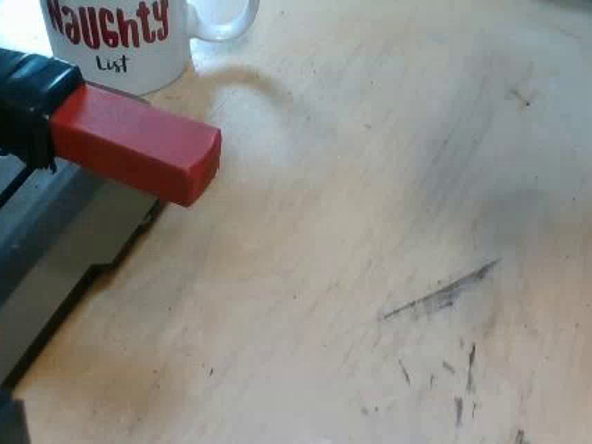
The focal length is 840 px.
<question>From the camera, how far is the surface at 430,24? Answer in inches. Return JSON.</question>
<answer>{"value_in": 21.6}</answer>
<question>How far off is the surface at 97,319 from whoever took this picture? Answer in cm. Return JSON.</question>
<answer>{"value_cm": 38.5}</answer>
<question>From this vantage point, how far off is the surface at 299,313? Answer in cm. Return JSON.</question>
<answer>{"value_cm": 38.9}</answer>
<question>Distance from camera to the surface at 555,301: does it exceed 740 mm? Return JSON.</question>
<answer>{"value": false}</answer>
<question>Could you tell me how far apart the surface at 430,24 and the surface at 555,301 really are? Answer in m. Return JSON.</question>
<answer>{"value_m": 0.227}</answer>
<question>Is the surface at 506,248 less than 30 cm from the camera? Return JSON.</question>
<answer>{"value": false}</answer>
